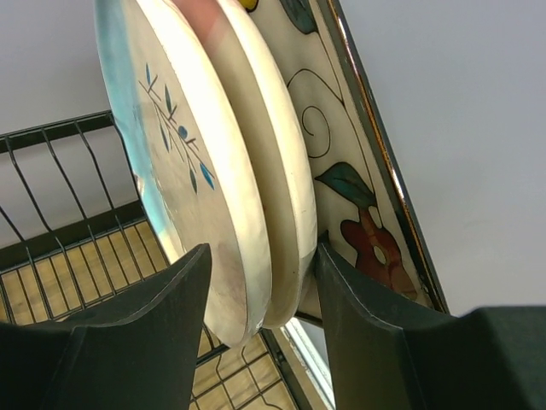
- Determine if the blue-rimmed round plate near 179,171 is positioned left of the end effector.
- Yes.
- Is the square flowered plate near 358,196 leftwards compared to the claw?
- No.
- In the direction the fingers point, how far is the blue-rimmed round plate near 179,171 ahead of the jaws? Measure in inches. No need to be exact.
- 2 in.
- So how far away from us is the square flowered plate near 358,196 in this picture? Measure in inches. No need to be exact.
- 5 in.
